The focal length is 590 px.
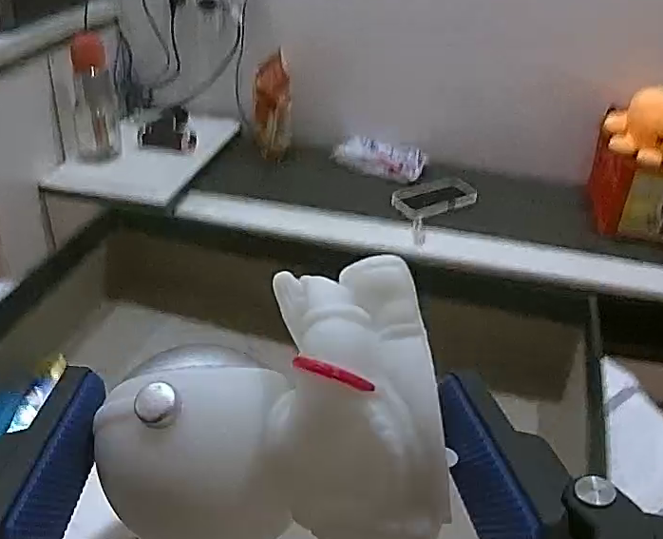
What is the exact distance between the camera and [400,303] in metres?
0.099

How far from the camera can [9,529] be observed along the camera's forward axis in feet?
0.209

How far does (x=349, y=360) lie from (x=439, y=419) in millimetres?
18

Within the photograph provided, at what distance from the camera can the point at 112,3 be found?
46.81 inches

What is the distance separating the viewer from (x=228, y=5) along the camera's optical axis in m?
1.154

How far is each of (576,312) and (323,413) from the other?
0.227 m

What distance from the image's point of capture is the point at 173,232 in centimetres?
32.6

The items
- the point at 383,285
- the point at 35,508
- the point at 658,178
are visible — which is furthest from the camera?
the point at 658,178

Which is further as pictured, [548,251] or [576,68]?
[576,68]

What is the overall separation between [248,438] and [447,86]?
3.864 ft

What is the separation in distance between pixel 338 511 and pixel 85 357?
0.805 ft

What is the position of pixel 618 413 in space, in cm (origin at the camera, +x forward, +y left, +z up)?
(28.1, -15.5, -7.8)

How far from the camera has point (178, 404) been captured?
0.093 m

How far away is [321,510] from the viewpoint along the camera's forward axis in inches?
3.66

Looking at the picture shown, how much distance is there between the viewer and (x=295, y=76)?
1229 millimetres

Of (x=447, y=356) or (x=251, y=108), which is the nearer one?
(x=447, y=356)

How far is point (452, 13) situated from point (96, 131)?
75.9cm

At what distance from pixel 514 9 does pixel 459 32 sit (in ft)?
0.413

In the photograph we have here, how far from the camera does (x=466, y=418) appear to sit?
0.318 feet

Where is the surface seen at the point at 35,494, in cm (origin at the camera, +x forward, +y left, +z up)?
(7.4, 4.2, -3.4)

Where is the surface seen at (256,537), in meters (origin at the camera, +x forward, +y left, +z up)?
(0.097, 0.012, -0.048)

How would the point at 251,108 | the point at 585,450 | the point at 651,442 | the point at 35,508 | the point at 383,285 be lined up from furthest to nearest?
the point at 251,108
the point at 651,442
the point at 585,450
the point at 383,285
the point at 35,508

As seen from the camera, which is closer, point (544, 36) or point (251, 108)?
point (544, 36)
